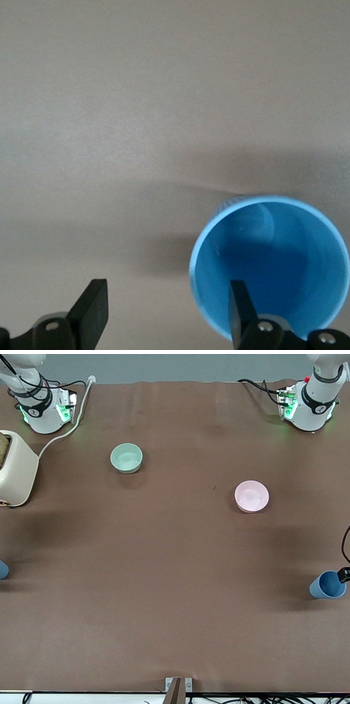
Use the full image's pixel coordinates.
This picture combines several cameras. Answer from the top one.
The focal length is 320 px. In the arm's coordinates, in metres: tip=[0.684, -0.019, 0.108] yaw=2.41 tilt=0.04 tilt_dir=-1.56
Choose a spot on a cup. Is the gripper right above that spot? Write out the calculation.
Cup: at (284, 257)
Spot straight below the gripper: (178, 251)
Error right in the picture: about 0.081 m
Error up in the picture: about 0.003 m
Picture right, in the arm's axes = (cos(yaw), sin(yaw)) = (cos(2.41), sin(2.41)) = (-0.744, 0.668)
Picture up, in the arm's axes = (-sin(yaw), cos(yaw)) = (-0.668, -0.744)
Move = error right * picture right + error up * picture up = 0.081 * (-0.744, 0.668) + 0.003 * (-0.668, -0.744) = (-0.062, 0.052) m
New position = tip + move = (0.684, -0.019) + (-0.062, 0.052) = (0.622, 0.033) m
Distance to move = sqrt((-0.062)^2 + 0.052^2) = 0.081 m
Lined up (within 0.02 m)? 0.081 >= 0.02, so no
